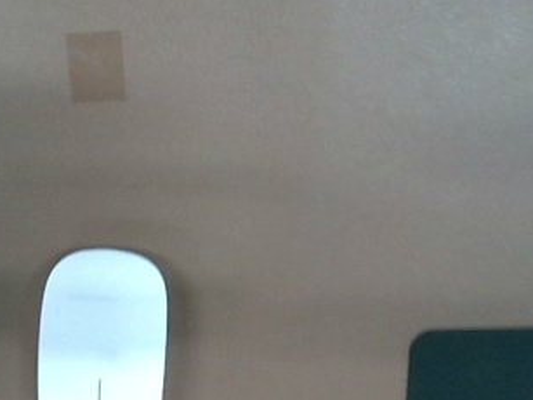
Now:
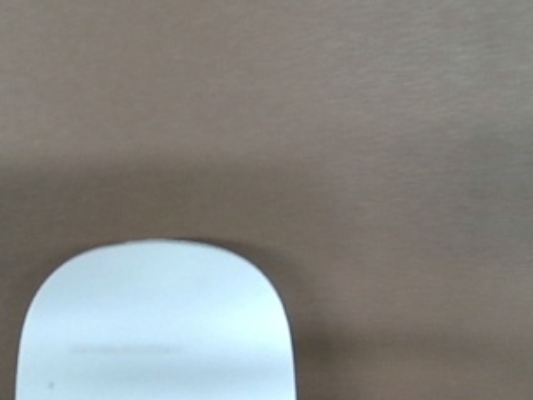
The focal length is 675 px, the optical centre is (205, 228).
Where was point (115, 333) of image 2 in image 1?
[113, 278]
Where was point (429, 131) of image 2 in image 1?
[263, 197]
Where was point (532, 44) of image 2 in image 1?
[311, 162]
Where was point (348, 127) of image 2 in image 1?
[226, 192]
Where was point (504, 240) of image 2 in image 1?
[294, 248]
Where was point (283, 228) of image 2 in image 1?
[193, 235]
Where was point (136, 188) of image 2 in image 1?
[126, 212]
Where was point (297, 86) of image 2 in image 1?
[204, 172]
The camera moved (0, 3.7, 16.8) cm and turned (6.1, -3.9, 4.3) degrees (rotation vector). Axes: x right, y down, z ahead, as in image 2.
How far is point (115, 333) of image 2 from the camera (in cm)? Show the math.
Same point in image 1: (113, 278)
Lens distortion: small
Without the rotation = (113, 278) rotated by (-6.1, 3.9, -4.3) degrees = (165, 356)
Shift in x = 165 - 115 = 50 px
Pixels from centre = 165 - 205 = -40 px
Depth = (focal length * move right - pixels from centre * move ahead) / shift = (675 * 0 - (-40) * 16.8) / 50 = (0 - (-672)) / 50 = 672 / 50 = 13.4 cm
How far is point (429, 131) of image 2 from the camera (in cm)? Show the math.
Same point in image 1: (263, 197)
Lens distortion: small
Without the rotation = (263, 197) rotated by (-6.1, 3.9, -4.3) degrees = (310, 263)
Shift in y = 263 - 131 = 132 px
Pixels from centre = 263 - 228 = 35 px
Depth = (focal length * move down - pixels from centre * move ahead) / shift = (675 * 3.7 - 35 * 16.8) / 132 = (2497.5 - 588) / 132 = 1909.5 / 132 = 14.5 cm
